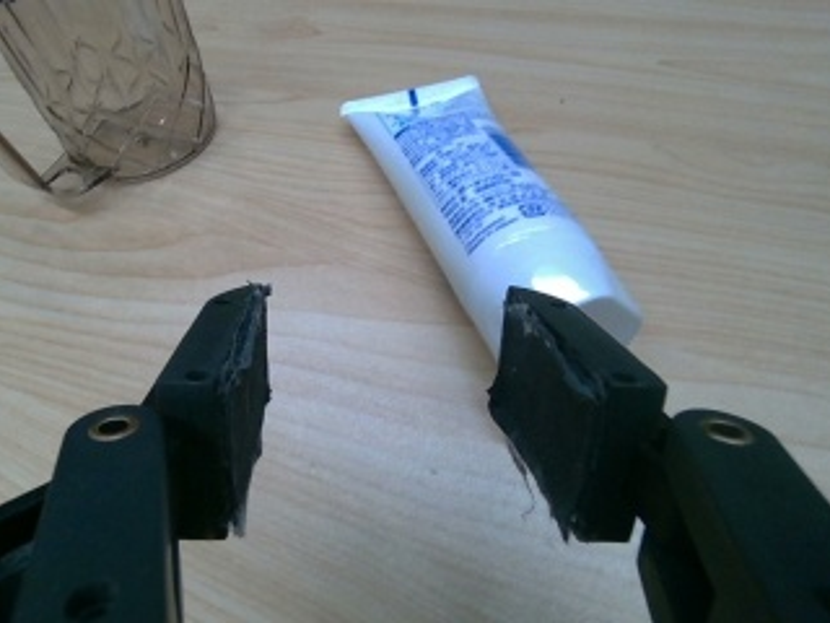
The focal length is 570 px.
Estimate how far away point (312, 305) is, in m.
0.20
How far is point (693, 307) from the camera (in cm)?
17.3
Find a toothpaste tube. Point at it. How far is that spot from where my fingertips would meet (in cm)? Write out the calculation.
Where the fingertips would meet: at (383, 344), depth: about 11.2 cm
Toothpaste tube: at (483, 183), depth: about 16.7 cm
Ahead = object depth - fingertip depth = 16.7 - 11.2 = 5.5 cm
Right of the fingertips: about 3.4 cm
Down from the fingertips: about -4.4 cm
Straight-line distance = sqrt(ahead^2 + right^2 + down^2) = sqrt(5.5^2 + 3.4^2 + (-4.4)^2) = 7.8 cm
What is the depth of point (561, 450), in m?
0.08
